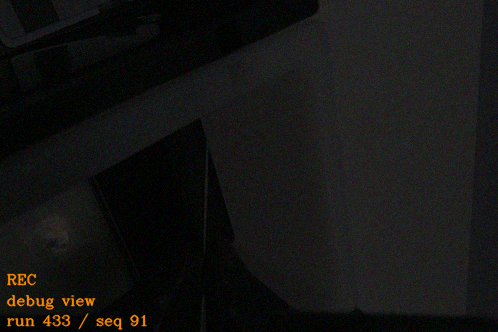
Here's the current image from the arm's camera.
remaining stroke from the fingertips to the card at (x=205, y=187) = 0.038 meters
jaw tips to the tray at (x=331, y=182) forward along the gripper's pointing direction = 0.011 meters
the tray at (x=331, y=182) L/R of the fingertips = Right
